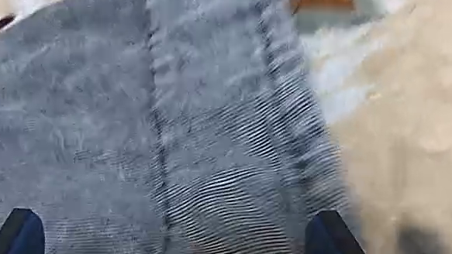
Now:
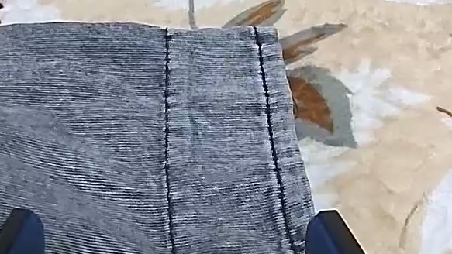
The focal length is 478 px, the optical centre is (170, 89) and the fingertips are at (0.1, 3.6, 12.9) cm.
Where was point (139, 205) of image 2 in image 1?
[129, 162]
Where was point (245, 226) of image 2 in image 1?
[240, 153]
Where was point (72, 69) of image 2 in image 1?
[60, 46]
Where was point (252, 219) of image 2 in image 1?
[247, 143]
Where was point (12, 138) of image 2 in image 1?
[6, 132]
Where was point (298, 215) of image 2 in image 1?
[299, 120]
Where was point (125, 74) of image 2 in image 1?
[107, 31]
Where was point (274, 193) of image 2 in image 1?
[269, 104]
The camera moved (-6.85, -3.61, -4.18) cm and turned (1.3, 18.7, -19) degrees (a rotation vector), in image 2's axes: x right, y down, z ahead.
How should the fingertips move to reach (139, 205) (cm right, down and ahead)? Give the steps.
In image 1: (129, 162)
Lens distortion: small
Without the rotation = (129, 162) rotated by (-1.3, -18.7, 19) degrees = (-63, 134)
Shift in x = -63 - 139 = -202 px
Pixels from centre = -63 - 170 = -233 px
Depth = (focal length * move right - pixels from centre * move ahead) / shift = (478 * (-6.85) - (-233) * (-4.18)) / (-202) = (-3274.3 - 973.94) / (-202) = -4248.24 / (-202) = 21.0 cm
Right of the camera = (x - centre x) * depth / focal length = (139 - 170) * 21.0 / 478 = -1.4 cm
Down from the camera = (y - centre y) * depth / focal length = (205 - 89) * 21.0 / 478 = 5.1 cm
Offset = (right, down, depth) - fingertips = (-1.4, 5.1, 21.0) - (0.1, 3.6, 12.9) = (-1.5, 1.5, 8.1) cm
If I closed now, would that point be between the fingertips? no
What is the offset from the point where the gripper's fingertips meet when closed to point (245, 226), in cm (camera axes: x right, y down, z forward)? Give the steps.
In image 1: (240, 153)
Lens distortion: small
Without the rotation = (240, 153) rotated by (-1.3, -18.7, 19) degrees = (58, 158)
Shift in x = 58 - 245 = -187 px
Pixels from centre = 58 - 170 = -112 px
Depth = (focal length * move right - pixels from centre * move ahead) / shift = (478 * (-6.85) - (-112) * (-4.18)) / (-187) = (-3274.3 - 468.16) / (-187) = -3742.46 / (-187) = 20.0 cm
Right of the camera: about 3.3 cm
Down from the camera: about 6.0 cm
Offset = (right, down, depth) - fingertips = (3.3, 6.0, 20.0) - (0.1, 3.6, 12.9) = (3.2, 2.4, 7.1) cm
If I closed now, would that point be between the fingertips? no
